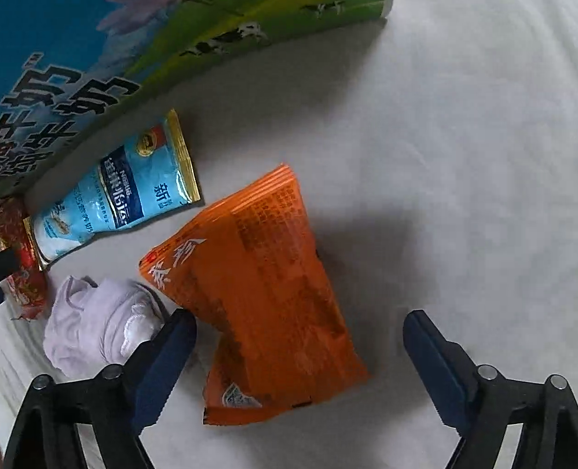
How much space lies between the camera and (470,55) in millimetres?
115

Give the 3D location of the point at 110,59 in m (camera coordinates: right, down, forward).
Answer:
(-0.089, -0.087, 0.100)

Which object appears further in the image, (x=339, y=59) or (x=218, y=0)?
(x=339, y=59)

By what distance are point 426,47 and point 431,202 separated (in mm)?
92

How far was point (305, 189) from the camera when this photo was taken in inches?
5.97

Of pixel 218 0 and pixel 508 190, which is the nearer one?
pixel 218 0

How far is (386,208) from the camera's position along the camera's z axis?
0.468 ft

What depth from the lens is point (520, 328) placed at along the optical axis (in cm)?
12.5

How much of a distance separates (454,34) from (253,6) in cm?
11.6

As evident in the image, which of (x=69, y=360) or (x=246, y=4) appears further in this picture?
(x=69, y=360)

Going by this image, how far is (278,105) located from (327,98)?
0.028 metres

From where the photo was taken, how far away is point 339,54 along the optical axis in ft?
0.454

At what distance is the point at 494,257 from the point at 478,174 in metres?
0.047

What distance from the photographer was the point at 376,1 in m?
0.107

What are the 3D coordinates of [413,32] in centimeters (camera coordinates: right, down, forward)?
(7.1, -11.9, 12.2)

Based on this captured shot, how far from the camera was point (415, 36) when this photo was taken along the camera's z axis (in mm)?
123

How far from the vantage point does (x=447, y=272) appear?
136 millimetres
